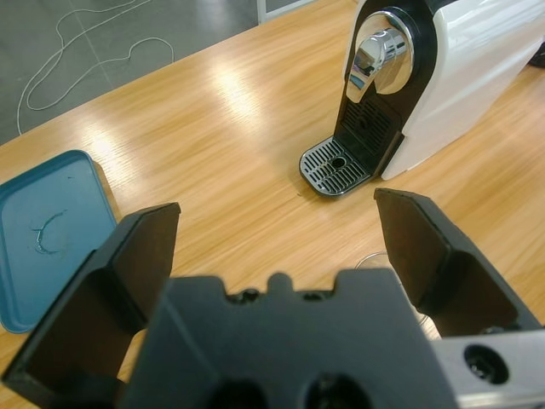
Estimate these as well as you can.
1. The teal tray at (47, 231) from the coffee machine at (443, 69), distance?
50 centimeters
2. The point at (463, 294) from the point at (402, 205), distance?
4 centimeters
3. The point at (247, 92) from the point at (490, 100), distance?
36 centimeters
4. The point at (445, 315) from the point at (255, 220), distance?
29 centimeters
